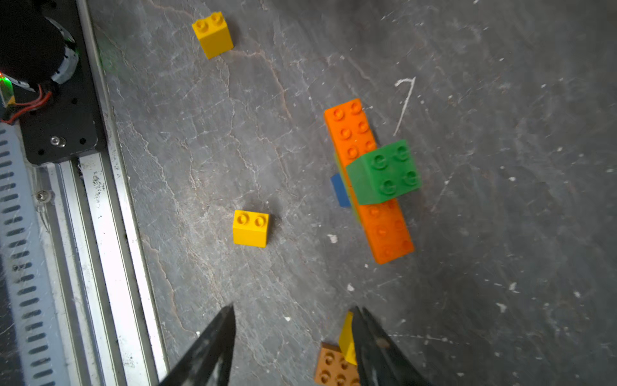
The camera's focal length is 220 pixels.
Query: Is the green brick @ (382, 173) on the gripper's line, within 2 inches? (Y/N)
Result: N
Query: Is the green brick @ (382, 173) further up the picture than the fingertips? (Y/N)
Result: Y
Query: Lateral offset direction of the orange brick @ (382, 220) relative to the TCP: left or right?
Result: Right
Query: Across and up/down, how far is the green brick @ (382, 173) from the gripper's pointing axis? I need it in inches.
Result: 2.2 inches right / 1.4 inches up
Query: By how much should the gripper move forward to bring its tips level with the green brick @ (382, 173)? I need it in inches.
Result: 2.8 inches
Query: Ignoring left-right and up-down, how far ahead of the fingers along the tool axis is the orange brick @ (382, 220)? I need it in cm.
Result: 8.7 centimeters
